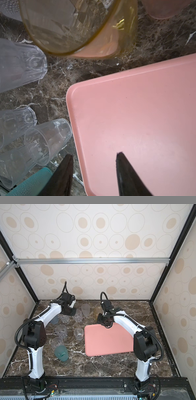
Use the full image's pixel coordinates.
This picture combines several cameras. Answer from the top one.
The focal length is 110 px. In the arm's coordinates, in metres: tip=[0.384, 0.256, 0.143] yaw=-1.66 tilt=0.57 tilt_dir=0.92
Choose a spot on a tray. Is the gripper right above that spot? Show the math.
Tray: pixel (177, 109)
Spot straight below the gripper: (126, 114)
Error right in the image ~ 0.073 m
Error up in the image ~ 0.019 m
Image right, in the arm's axes = (cos(yaw), sin(yaw)) = (cos(-1.66), sin(-1.66)) = (-0.089, -0.996)
Image up, in the arm's axes = (-sin(yaw), cos(yaw)) = (0.996, -0.089)
Move = error right * image right + error up * image up = 0.073 * (-0.089, -0.996) + 0.019 * (0.996, -0.089) = (0.012, -0.074) m
New position = tip + move = (0.384, 0.256) + (0.012, -0.074) = (0.396, 0.182) m
Distance to move = sqrt(0.012**2 + (-0.074)**2) = 0.075 m
Lined up (within 0.02 m)? 0.075 >= 0.02, so no
